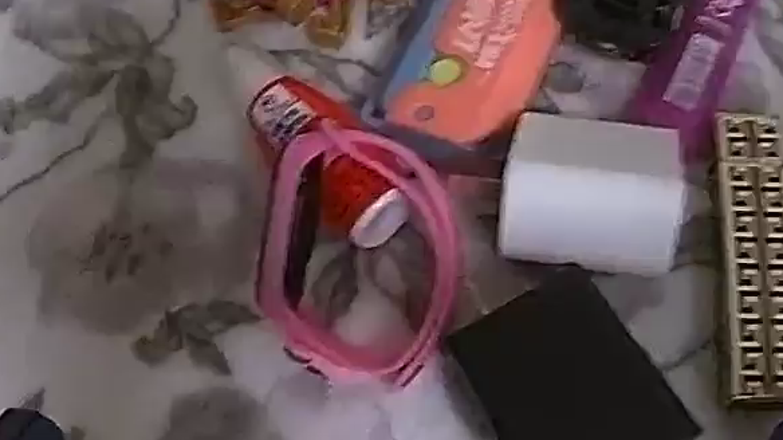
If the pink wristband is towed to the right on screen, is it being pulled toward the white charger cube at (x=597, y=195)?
yes

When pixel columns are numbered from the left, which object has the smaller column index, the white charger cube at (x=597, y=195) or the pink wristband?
the pink wristband

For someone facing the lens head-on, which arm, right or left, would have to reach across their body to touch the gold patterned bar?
right

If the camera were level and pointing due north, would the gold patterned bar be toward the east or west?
east

